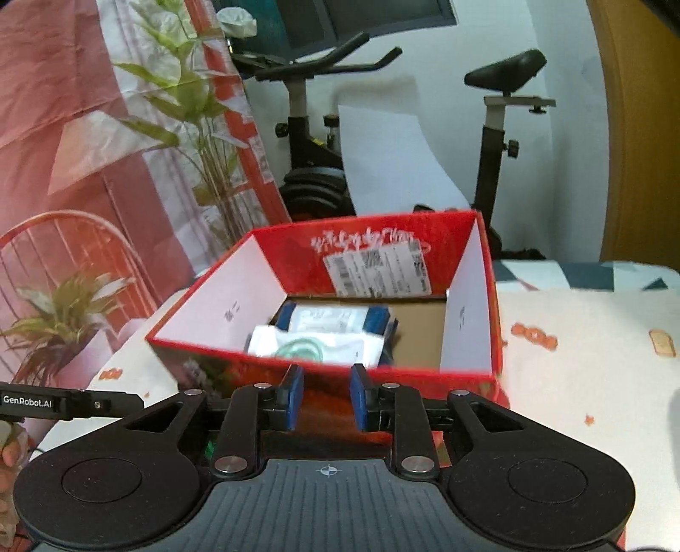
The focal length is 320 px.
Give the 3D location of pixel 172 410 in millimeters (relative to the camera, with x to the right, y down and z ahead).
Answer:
(-47, 35, 85)

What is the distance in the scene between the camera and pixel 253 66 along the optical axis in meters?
0.70

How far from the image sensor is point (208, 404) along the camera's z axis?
9.4 cm

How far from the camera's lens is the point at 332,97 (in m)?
1.01

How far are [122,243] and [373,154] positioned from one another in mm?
717

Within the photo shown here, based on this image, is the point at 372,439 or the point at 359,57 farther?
the point at 359,57

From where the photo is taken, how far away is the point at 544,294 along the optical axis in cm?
34.8

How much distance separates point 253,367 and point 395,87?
1.07 m

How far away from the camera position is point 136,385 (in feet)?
1.36

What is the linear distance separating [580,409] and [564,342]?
91 mm

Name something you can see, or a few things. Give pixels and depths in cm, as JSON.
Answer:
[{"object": "exercise bike", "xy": [497, 140], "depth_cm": 66.6}, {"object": "blue-edged pack", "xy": [332, 319], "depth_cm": 33.8}, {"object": "red box", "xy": [468, 378], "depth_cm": 15.3}, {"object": "floral curtain", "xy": [85, 170], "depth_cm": 41.1}, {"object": "white pack", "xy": [315, 346], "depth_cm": 32.5}]

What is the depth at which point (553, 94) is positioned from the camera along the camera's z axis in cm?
63.7

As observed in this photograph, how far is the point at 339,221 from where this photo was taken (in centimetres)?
37.2

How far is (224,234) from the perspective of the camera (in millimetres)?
749

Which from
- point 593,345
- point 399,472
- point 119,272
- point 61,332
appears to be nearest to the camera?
point 399,472

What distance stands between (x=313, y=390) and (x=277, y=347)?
14.2 centimetres

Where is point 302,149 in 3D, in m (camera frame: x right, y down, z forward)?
(-0.076, -0.457, 0.908)

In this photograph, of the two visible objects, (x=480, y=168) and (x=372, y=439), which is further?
(x=480, y=168)
